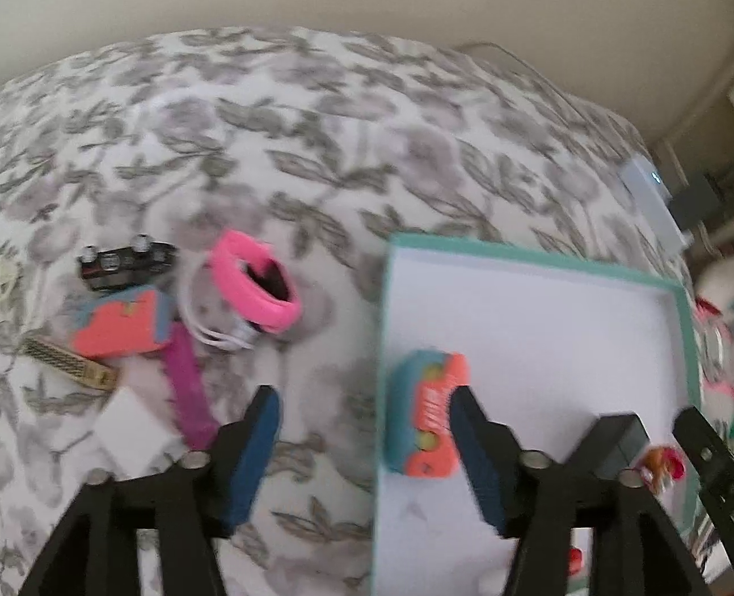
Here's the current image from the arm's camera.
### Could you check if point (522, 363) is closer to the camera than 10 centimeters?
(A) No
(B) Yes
A

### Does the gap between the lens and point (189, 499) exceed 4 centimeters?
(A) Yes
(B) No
A

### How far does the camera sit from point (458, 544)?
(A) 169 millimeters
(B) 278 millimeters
A

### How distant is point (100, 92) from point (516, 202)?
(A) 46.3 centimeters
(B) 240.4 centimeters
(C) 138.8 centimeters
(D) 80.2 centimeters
A

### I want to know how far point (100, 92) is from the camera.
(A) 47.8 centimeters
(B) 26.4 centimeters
B

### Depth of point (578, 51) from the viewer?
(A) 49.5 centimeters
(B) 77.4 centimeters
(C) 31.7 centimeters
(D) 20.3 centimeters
C

